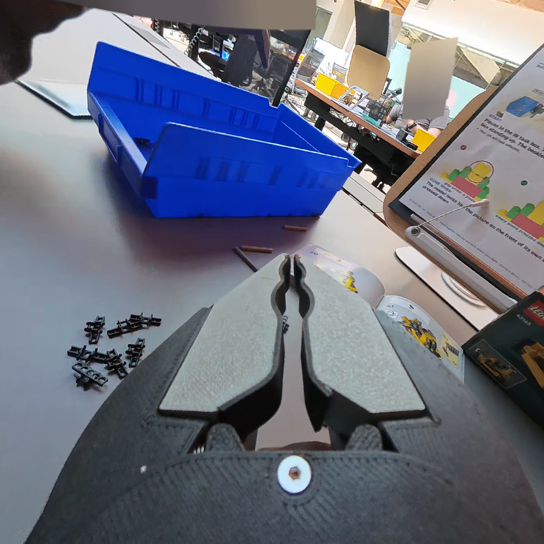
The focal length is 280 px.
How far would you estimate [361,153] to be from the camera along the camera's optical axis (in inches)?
85.73

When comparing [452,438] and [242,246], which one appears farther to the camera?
[242,246]

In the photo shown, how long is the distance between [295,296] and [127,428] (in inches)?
9.25

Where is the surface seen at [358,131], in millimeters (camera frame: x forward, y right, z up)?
(2020, 639, 1014)

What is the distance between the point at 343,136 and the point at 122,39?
5.426 ft

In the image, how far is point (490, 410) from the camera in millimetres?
262

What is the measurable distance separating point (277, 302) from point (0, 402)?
15.8 centimetres

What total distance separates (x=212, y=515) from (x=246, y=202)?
337mm

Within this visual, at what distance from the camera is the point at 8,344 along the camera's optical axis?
173 millimetres

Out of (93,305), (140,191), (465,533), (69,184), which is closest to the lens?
(465,533)

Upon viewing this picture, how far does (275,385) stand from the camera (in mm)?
74

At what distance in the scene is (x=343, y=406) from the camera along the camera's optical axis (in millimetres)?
64

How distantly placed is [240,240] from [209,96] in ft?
0.84

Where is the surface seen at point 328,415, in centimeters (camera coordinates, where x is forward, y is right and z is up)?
(6.9, 1.5, -3.7)

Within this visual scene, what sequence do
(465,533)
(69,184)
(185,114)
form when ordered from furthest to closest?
(185,114)
(69,184)
(465,533)

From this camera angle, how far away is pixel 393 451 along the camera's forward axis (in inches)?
2.14

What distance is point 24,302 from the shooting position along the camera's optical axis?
0.20 m

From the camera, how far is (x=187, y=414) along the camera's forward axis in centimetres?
6.4

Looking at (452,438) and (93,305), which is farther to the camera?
(93,305)

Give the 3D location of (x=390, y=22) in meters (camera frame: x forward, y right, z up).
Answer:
(1.594, 0.680, 1.416)

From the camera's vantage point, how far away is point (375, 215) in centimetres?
57.6

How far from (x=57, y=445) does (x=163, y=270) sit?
143mm

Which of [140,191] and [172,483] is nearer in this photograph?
[172,483]
